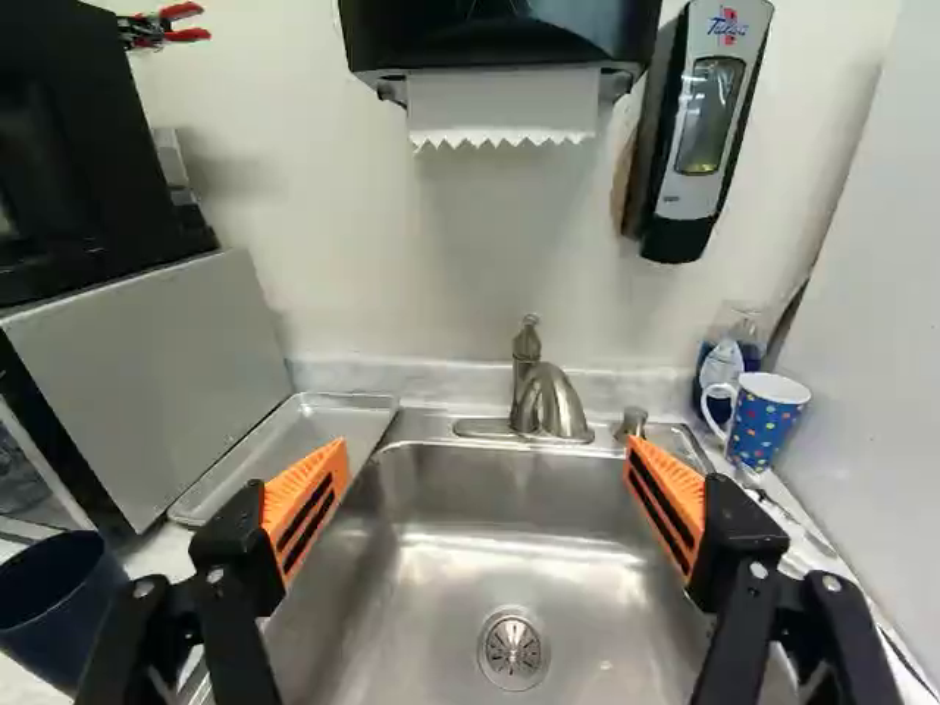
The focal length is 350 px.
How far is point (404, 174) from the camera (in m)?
0.569
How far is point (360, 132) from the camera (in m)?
0.548
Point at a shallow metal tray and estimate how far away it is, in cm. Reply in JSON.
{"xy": [309, 419], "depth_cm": 70.9}
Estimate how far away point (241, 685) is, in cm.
7.8
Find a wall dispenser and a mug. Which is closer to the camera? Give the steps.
Wall dispenser: at (710, 50), depth ≈ 38.6 cm
Mug: at (768, 403), depth ≈ 49.4 cm
Comparison: 38.6 < 49.4
Closer to the camera: wall dispenser
